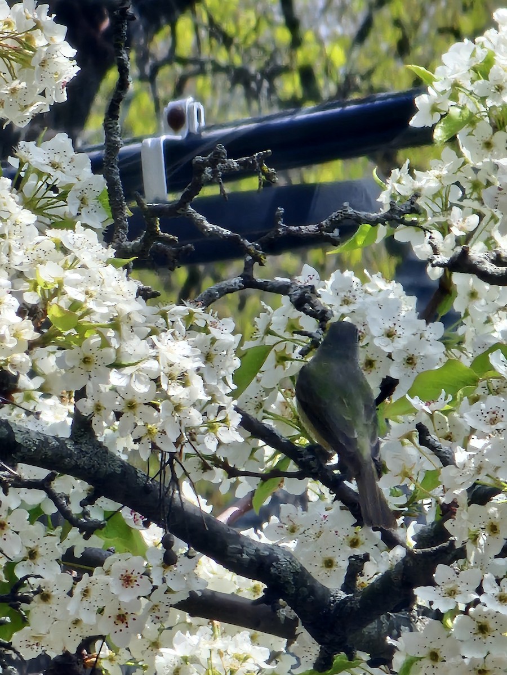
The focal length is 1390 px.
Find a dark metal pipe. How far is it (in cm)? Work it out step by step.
Location: (288, 138)
Opposite edges: (93, 168), (431, 130)
Size in pixels = sqrt((431 - 93)^2 + (168 - 130)^2) = 340 px
Physical size ≈ 29.6 cm
Depth = focal length * physical size / size in pixels = 1390 * 29.6 / 340 = 121.0 cm
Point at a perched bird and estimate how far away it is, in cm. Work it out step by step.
Location: (344, 416)
Opposite edges: (330, 325), (376, 526)
Size in pixels = sqrt((376 - 330)^2 + (526 - 325)^2) = 206 px
Physical size ≈ 14.3 cm
Depth = focal length * physical size / size in pixels = 1390 * 14.3 / 206 = 96.5 cm
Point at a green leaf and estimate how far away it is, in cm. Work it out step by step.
Location: (435, 385)
Opposite edges: (385, 411), (490, 367)
Size in pixels = sqrt((490 - 385)^2 + (411 - 367)^2) = 114 px
Physical size ≈ 6.8 cm
Depth = focal length * physical size / size in pixels = 1390 * 6.8 / 114 = 82.9 cm
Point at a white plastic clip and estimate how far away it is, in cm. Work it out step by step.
Location: (154, 147)
Opposite edges: (145, 197), (190, 95)
Size in pixels = sqrt((190 - 145)^2 + (197 - 95)^2) = 111 px
Physical size ≈ 9.5 cm
Depth = focal length * physical size / size in pixels = 1390 * 9.5 / 111 = 119.0 cm
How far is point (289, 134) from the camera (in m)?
1.200
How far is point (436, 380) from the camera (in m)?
0.828
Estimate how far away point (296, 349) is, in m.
0.952
